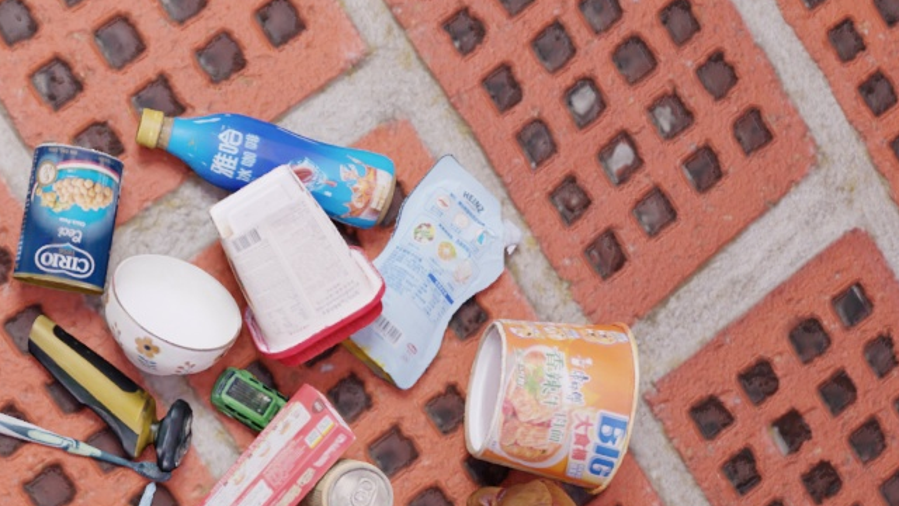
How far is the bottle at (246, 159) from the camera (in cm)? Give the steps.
Endpoints: (139, 124), (394, 198)
True size ~ 22.3 cm
Apparent size = sqrt((394 - 139)**2 + (198 - 124)**2) = 266 px
Focal length ~ 1290 px
Distance from the camera = focal length * true size / apparent size = 1290 * 22.3 / 266 = 108.1 cm
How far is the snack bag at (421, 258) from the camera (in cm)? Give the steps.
Endpoints: (486, 190), (356, 356)
True size ~ 18.6 cm
Apparent size = sqrt((486 - 356)**2 + (356 - 190)**2) = 211 px
Distance from the camera = focal length * true size / apparent size = 1290 * 18.6 / 211 = 113.7 cm
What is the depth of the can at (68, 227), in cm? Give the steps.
Endpoints: (82, 147), (57, 288)
True size ~ 11.6 cm
Apparent size = sqrt((82 - 57)**2 + (288 - 147)**2) = 143 px
Distance from the camera = focal length * true size / apparent size = 1290 * 11.6 / 143 = 104.6 cm
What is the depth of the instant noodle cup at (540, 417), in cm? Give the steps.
Endpoints: (465, 406), (636, 406)
True size ~ 14.7 cm
Apparent size = 636 - 465 = 171 px
Distance from the camera = focal length * true size / apparent size = 1290 * 14.7 / 171 = 110.9 cm
